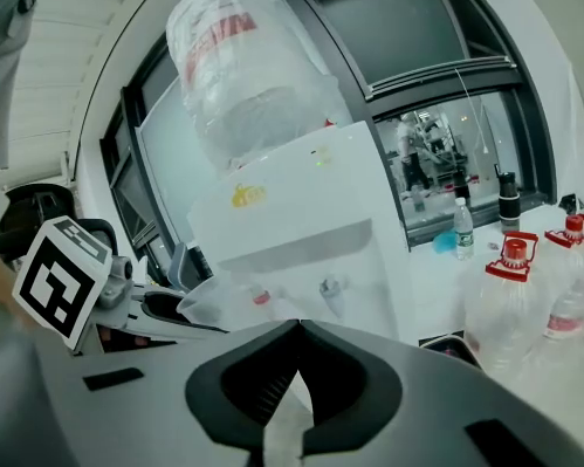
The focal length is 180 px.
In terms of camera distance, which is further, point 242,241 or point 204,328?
point 242,241

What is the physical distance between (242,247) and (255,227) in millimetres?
40

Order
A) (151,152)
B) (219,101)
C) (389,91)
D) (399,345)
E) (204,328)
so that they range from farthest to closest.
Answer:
(151,152) > (389,91) > (219,101) > (204,328) > (399,345)

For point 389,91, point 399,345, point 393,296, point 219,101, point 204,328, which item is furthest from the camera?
point 389,91

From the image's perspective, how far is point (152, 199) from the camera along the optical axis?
1.339 m

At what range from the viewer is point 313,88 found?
0.237 metres

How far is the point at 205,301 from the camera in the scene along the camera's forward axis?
16.5 cm

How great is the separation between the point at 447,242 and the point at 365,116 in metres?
0.628

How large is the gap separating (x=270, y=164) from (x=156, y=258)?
2.249 m

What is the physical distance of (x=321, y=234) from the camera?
0.192 m

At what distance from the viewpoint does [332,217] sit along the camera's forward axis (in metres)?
0.180

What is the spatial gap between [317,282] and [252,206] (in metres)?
0.143

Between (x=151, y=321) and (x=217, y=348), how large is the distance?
0.105 m

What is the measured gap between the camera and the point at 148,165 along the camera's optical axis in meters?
1.309

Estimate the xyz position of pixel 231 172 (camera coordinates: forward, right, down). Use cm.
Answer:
(29.7, -10.8, -10.7)

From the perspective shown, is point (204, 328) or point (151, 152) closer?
point (204, 328)

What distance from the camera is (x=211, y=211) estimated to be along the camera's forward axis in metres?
0.243

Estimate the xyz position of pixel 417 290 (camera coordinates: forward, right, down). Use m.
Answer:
(0.540, 0.456, 0.211)

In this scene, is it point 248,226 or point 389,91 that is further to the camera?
point 389,91

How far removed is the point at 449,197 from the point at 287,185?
1183mm

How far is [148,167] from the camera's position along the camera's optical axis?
4.307 ft

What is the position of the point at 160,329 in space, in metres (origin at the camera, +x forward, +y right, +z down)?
(0.118, -0.110, 0.078)

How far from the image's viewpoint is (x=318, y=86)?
0.243 m
